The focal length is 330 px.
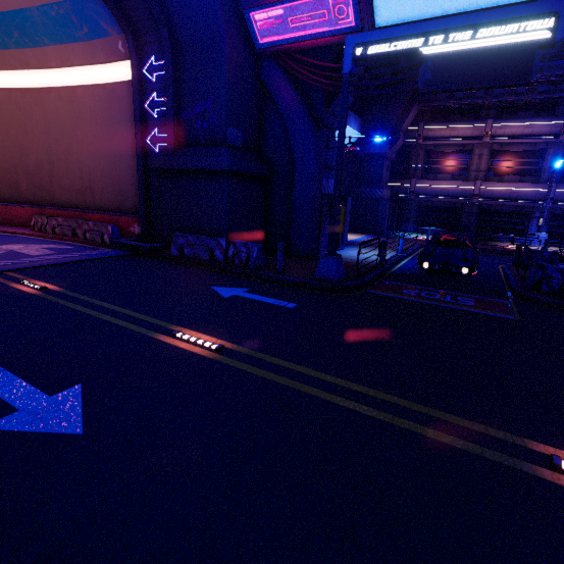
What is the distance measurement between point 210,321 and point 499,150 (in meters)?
28.7

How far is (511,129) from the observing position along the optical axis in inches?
937

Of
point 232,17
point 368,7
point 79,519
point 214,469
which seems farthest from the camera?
point 232,17

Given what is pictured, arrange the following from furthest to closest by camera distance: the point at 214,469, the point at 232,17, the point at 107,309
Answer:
1. the point at 232,17
2. the point at 107,309
3. the point at 214,469

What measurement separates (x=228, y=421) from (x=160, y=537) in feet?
4.95

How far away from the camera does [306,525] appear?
2.95 meters

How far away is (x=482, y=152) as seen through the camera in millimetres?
25573

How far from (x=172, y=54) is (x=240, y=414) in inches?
579

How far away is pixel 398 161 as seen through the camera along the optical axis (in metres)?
29.6

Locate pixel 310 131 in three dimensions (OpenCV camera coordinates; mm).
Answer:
(1260, -6463, 13840)

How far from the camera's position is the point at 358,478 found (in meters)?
3.44

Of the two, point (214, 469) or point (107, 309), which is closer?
point (214, 469)

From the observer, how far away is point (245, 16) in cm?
1254

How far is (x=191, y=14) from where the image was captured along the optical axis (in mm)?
12378

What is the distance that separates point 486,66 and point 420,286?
6608 mm

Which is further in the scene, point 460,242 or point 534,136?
point 534,136

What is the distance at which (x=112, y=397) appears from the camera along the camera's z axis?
4700 millimetres

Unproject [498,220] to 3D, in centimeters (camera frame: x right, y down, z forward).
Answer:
(1822, -515, 2641)

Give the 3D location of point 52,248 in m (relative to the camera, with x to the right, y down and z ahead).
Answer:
(-10.08, -1.50, 14.98)

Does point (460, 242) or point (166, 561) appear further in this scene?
point (460, 242)

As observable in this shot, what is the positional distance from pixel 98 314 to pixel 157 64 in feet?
39.2

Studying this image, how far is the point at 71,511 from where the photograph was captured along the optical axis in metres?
3.06

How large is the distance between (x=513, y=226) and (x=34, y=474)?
31840 mm
